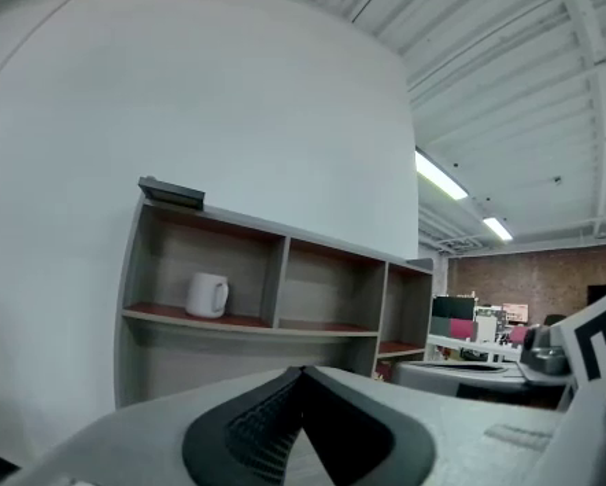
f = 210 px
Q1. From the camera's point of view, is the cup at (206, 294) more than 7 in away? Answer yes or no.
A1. Yes

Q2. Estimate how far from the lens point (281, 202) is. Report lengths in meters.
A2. 0.608 m

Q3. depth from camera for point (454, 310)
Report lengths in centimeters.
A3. 214.4 cm

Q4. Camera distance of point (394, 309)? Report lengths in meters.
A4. 0.718 m

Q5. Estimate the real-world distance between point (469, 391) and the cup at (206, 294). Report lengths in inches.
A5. 16.5 in

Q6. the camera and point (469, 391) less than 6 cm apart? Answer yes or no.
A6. No

